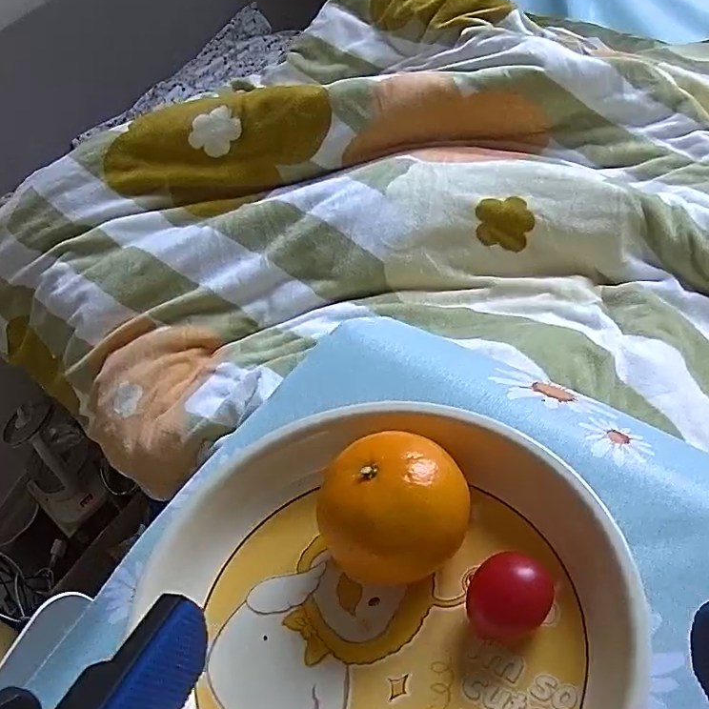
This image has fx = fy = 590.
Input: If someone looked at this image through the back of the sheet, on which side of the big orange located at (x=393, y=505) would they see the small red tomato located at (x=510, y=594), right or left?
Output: Left
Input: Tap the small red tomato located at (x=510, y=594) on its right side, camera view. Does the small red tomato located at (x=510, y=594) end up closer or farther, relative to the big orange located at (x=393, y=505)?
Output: Closer
